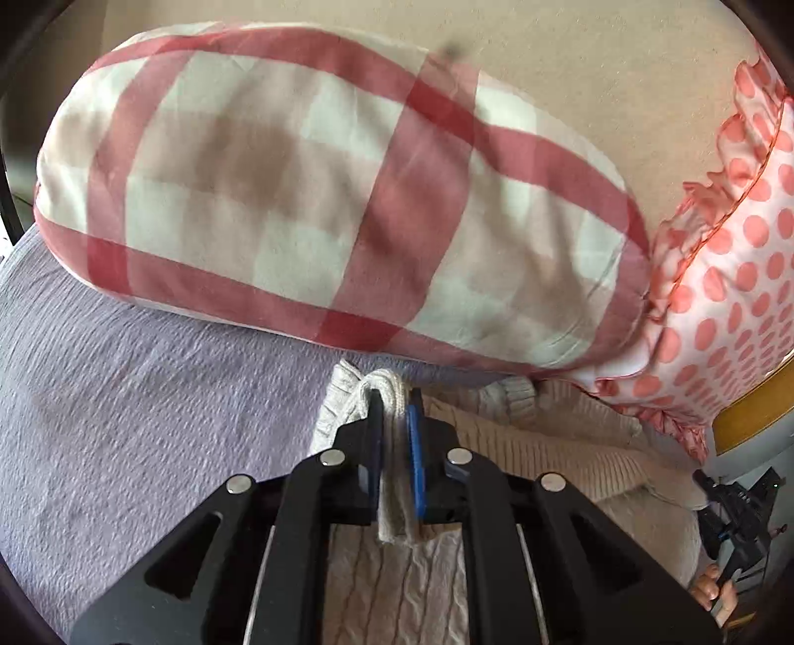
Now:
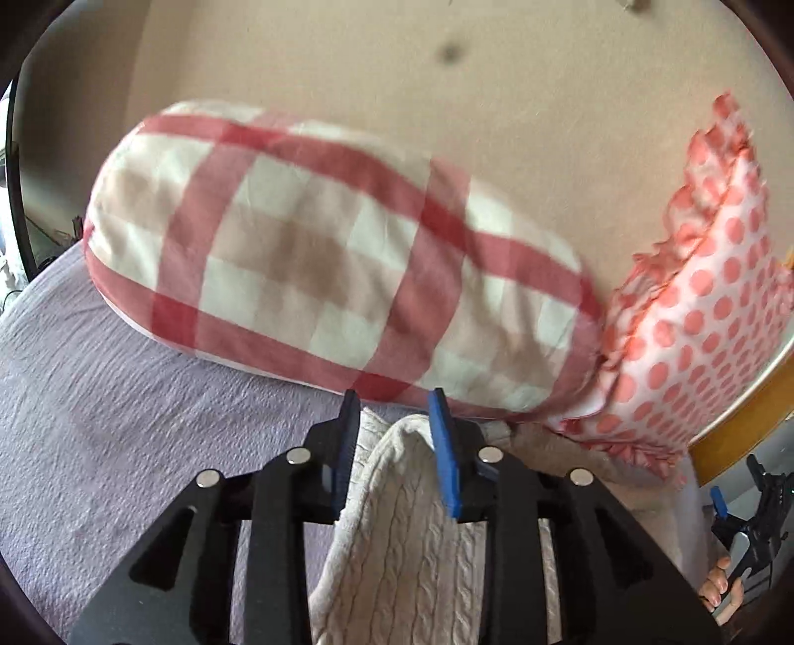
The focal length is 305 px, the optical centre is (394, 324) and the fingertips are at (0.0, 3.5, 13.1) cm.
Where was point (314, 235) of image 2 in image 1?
[255, 129]
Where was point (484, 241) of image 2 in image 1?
[501, 136]
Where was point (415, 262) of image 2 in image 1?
[397, 151]
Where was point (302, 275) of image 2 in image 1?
[236, 180]
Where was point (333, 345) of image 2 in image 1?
[283, 271]
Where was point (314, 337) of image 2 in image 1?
[258, 262]
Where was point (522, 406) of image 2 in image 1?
[553, 360]
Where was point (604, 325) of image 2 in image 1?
[652, 264]
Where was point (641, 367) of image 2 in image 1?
[688, 322]
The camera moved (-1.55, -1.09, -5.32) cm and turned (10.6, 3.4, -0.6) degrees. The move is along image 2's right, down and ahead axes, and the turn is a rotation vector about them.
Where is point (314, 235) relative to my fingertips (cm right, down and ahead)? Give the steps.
Match in image 1: (255, 129)
Lens distortion: too large to triangulate
Depth by eye ≈ 14.7 cm
Right of the camera ≈ -4.0 cm
Down from the camera ≈ -4.5 cm
From the fingertips = (right, down, depth) − fingertips = (-4.0, -4.5, 14.7) − (0.0, 3.5, 13.1) = (-4.0, -8.0, 1.6) cm
Between the fingers? no
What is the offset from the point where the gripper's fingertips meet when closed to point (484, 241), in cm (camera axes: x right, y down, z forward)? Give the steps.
Match in image 1: (501, 136)
Lens distortion: too large to triangulate
Depth by eye ≈ 18.9 cm
Right of the camera ≈ 5.9 cm
Down from the camera ≈ -5.5 cm
From the fingertips = (right, down, depth) − fingertips = (5.9, -5.5, 18.9) − (0.0, 3.5, 13.1) = (5.9, -9.0, 5.8) cm
Between the fingers? no
